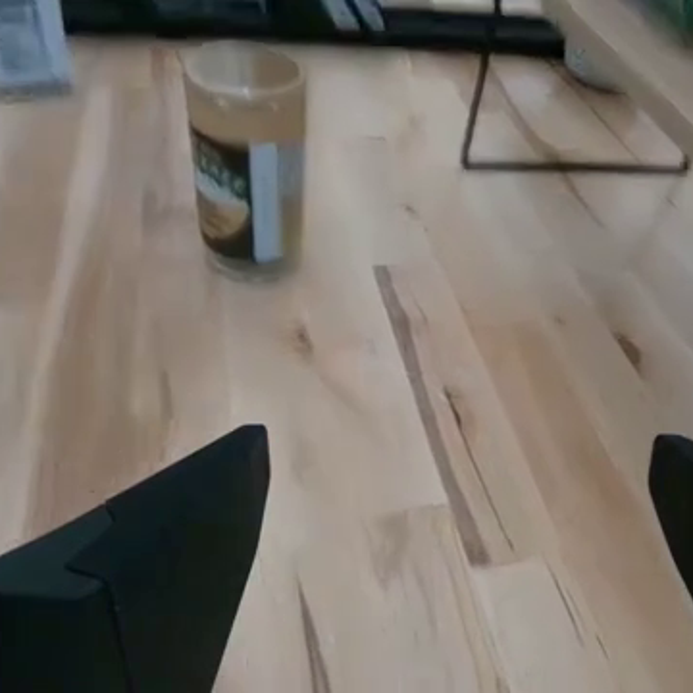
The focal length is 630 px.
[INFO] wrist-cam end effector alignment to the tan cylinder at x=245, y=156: Left 0.088 metres, up 0.037 metres
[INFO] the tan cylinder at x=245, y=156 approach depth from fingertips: 0.219 metres
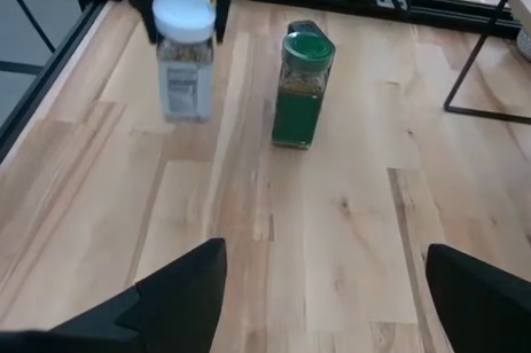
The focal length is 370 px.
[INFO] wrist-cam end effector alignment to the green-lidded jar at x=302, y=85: Left 0.003 metres, up 0.030 metres
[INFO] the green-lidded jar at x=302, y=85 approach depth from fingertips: 0.244 metres
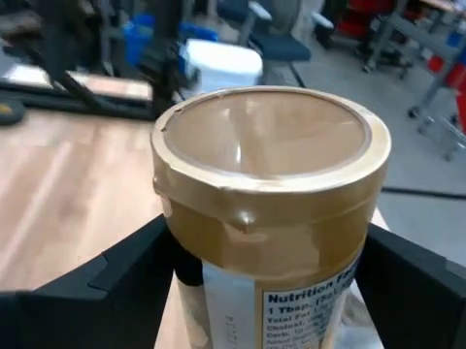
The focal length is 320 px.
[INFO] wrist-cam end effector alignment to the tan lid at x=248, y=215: Left 0.008 metres, up 0.027 metres
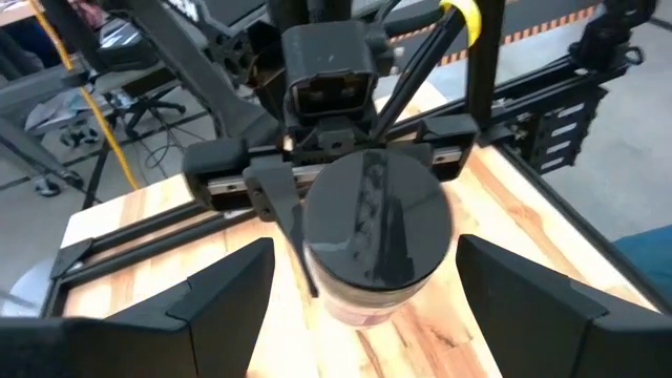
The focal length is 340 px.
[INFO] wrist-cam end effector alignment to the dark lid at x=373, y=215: Right 0.000 metres, up 0.013 metres
